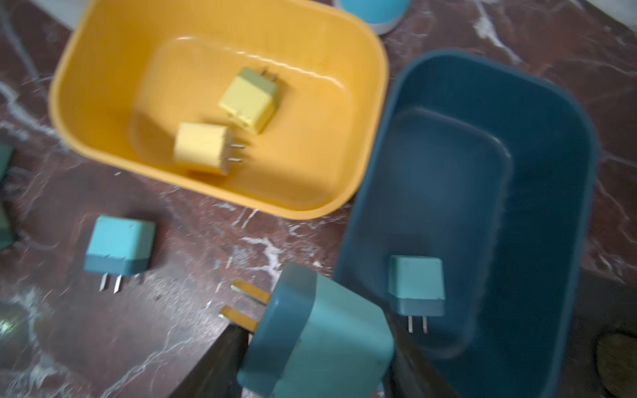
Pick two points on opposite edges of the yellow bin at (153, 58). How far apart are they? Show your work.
Actual span ≈ 24.6 cm
Edges: (70, 40), (375, 132)
Span in pixels = sqrt((375 - 70)^2 + (132 - 40)^2) = 319 px
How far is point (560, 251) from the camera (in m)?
0.170
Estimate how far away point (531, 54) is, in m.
0.254
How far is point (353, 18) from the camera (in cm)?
18.1
